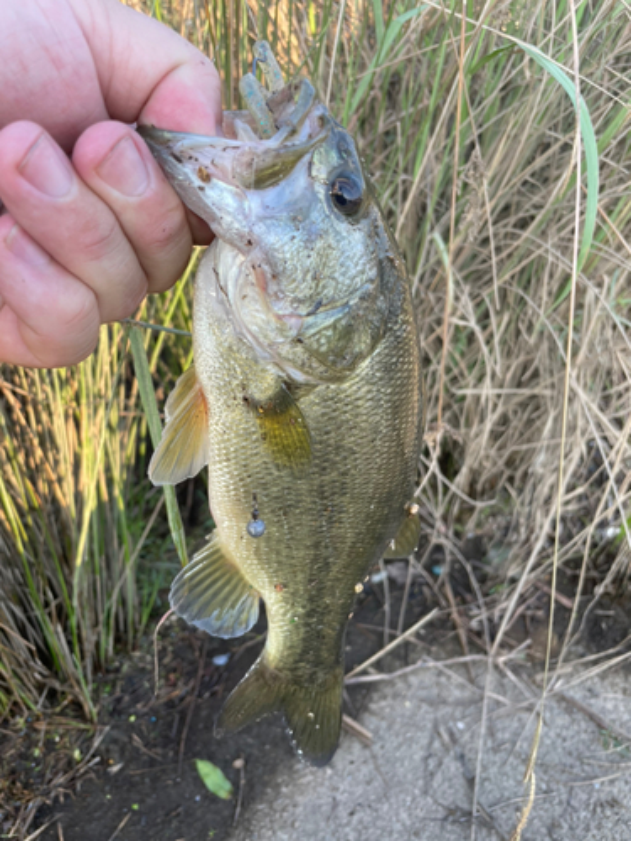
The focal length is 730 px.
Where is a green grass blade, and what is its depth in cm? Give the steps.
Pixel: (155, 436)
Edges: (133, 327), (184, 564)
Apparent size = √((184 - 133)² + (564 - 327)²) = 242 px
Actual size ≈ 8.5 cm
Depth = focal length × actual size / apparent size = 730 × 8.5 / 242 = 25.6 cm
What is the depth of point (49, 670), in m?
0.374
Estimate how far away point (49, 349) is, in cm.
23.5
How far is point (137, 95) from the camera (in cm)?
23.6
